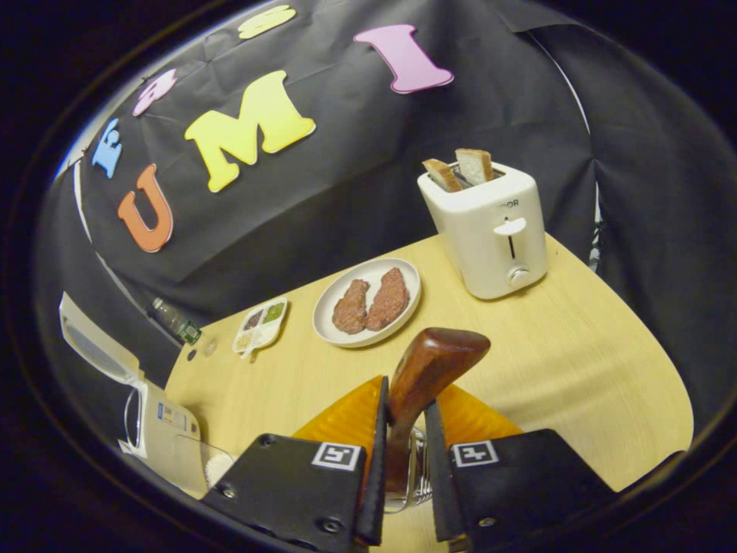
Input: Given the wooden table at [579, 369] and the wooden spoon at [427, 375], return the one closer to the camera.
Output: The wooden spoon
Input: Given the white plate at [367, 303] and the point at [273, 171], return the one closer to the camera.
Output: The white plate at [367, 303]
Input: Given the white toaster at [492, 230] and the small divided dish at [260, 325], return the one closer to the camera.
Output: The white toaster
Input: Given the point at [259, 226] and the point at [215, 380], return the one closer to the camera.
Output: The point at [215, 380]
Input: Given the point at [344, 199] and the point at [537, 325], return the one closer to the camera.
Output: The point at [537, 325]
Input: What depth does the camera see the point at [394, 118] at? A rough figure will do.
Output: 472 mm
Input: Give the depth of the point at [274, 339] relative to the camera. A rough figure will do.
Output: 460 mm
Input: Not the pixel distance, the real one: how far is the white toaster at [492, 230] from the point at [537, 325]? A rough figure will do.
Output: 137 mm
